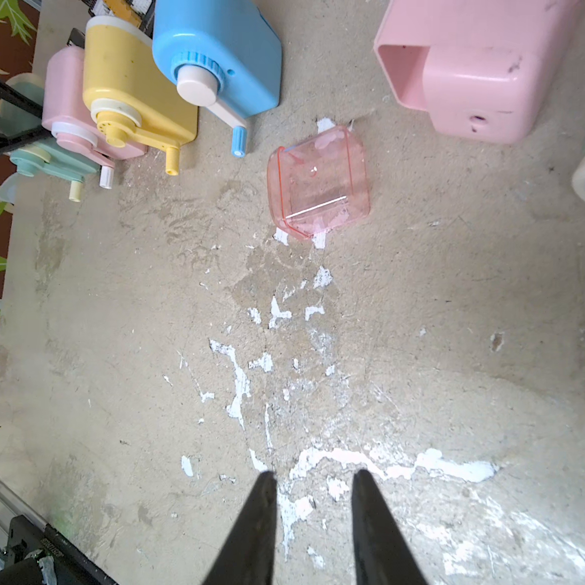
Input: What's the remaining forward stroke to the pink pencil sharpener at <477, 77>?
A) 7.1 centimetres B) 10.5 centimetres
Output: B)
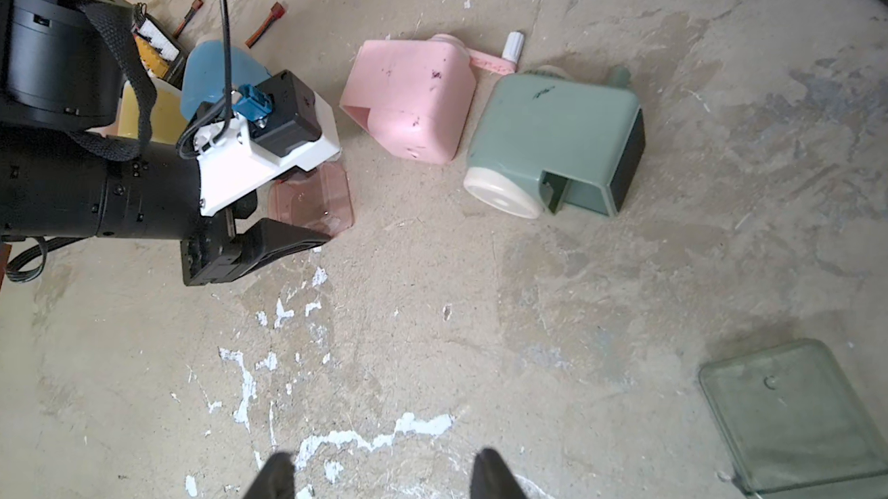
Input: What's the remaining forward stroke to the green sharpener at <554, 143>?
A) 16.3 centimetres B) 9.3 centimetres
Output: A)
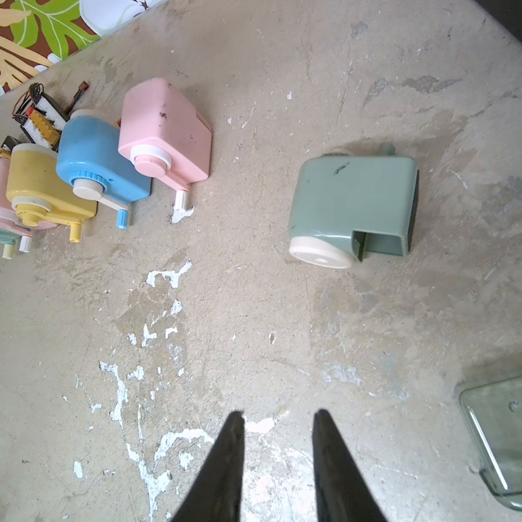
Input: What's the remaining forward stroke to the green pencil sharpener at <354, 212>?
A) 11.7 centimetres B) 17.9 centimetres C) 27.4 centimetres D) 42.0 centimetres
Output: A)
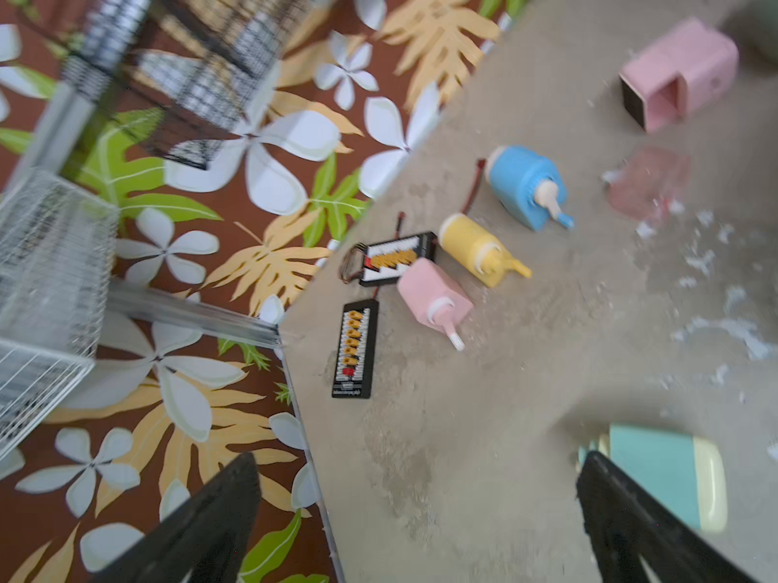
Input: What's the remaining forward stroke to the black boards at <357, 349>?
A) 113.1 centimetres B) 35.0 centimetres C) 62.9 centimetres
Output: B)
